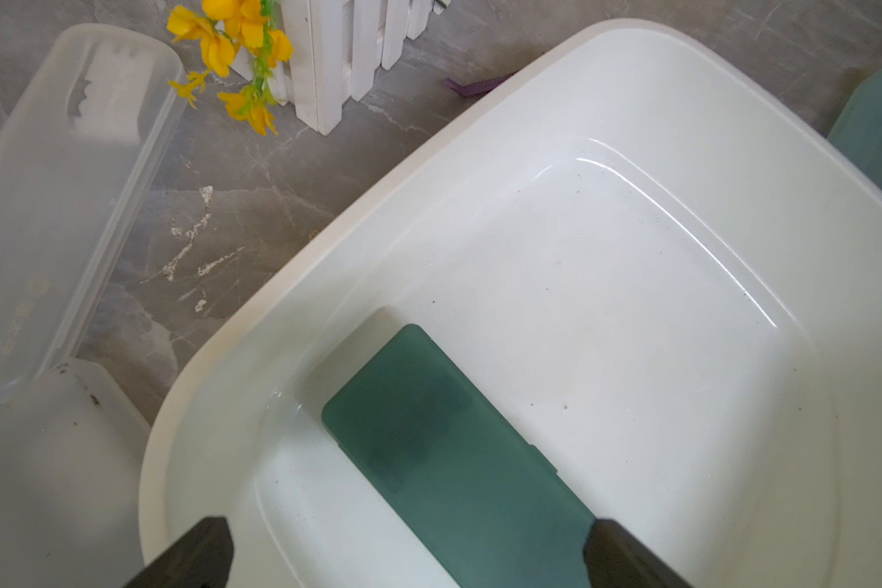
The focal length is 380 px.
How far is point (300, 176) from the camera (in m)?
0.246
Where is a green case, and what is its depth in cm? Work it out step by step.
Position in the image: (467, 483)
Endpoints: (437, 559), (548, 463)
Size in pixels = √((548 - 437)² + (559 - 463)²) = 147 px
True size ≈ 7.2 cm
Depth = focal length · true size / size in pixels = 380 · 7.2 / 147 = 18.6 cm
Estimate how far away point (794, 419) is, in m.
0.246
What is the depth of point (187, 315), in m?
0.213
